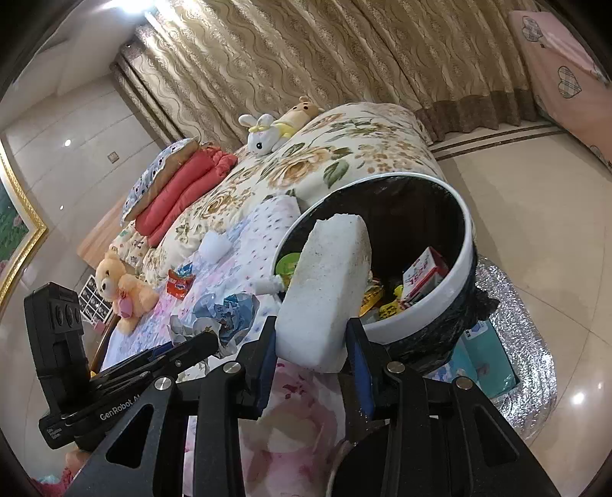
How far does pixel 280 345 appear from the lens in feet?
0.35

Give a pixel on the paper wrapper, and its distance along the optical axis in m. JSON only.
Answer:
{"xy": [226, 310], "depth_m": 0.171}

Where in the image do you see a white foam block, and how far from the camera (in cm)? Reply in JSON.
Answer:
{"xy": [325, 287], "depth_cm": 11.7}

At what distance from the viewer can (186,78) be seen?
115.3cm

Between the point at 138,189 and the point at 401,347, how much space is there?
123.2 cm

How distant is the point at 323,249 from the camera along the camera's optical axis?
0.425 ft

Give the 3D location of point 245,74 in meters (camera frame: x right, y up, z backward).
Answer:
(-0.440, 1.265, -1.165)

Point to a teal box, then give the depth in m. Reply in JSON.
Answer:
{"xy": [486, 356], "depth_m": 0.257}

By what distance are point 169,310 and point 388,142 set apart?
61.7cm

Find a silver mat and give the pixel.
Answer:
(513, 306)

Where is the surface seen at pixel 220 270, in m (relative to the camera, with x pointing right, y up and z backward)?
(-0.167, -0.014, -0.412)

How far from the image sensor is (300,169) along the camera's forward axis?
0.51m

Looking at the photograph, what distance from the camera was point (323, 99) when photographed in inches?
47.13

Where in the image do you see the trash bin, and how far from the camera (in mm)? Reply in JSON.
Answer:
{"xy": [455, 283], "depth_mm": 140}

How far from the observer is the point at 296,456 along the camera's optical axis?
13.4 cm

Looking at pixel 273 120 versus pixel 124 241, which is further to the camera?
pixel 124 241

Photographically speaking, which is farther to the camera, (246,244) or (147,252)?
(147,252)

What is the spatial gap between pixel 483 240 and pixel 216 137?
1803mm

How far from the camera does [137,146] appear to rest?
1.42 m

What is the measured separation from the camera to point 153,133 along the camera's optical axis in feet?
5.00

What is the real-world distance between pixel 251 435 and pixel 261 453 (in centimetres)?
2.1

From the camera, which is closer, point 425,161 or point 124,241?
point 425,161
